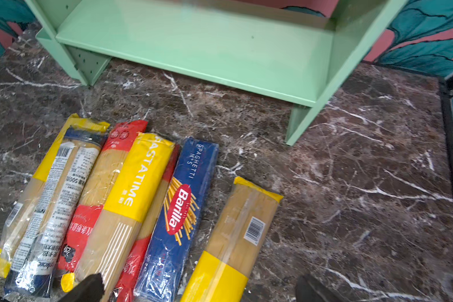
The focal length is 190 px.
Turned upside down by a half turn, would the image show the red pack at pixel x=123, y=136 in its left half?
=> no
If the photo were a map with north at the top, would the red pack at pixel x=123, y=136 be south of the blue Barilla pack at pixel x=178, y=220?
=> no
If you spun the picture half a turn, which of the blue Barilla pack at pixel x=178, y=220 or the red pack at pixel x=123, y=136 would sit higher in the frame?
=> the blue Barilla pack
